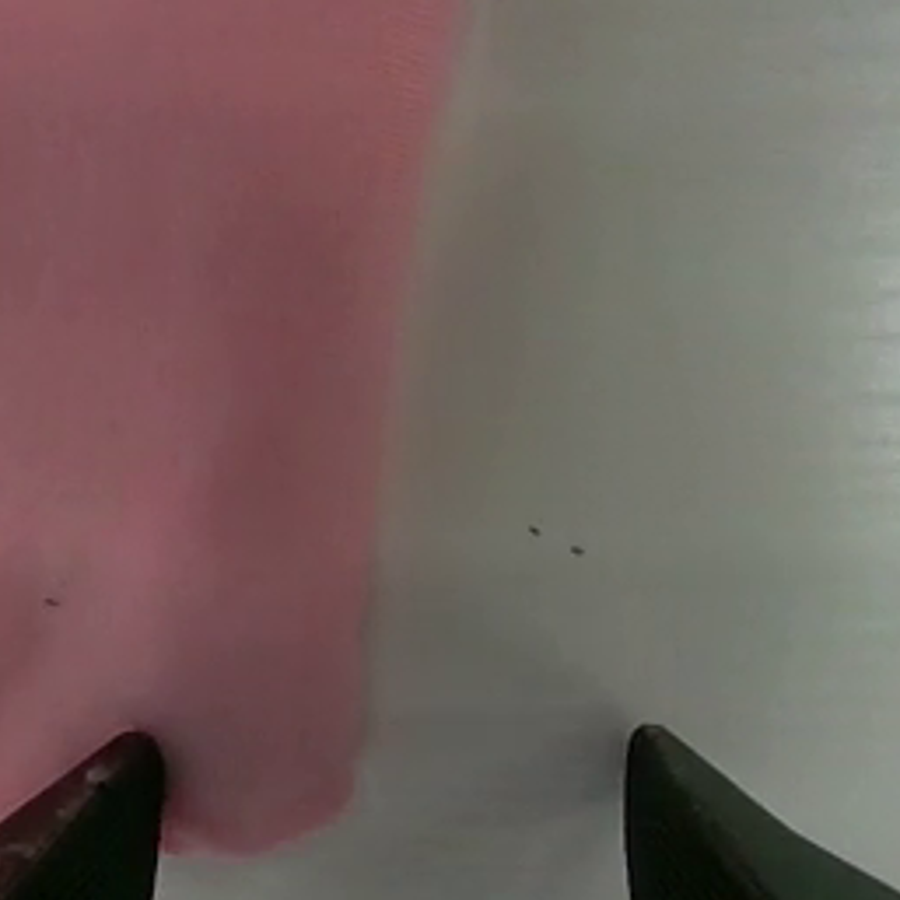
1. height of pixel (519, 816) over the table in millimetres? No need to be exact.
0
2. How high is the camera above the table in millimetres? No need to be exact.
133
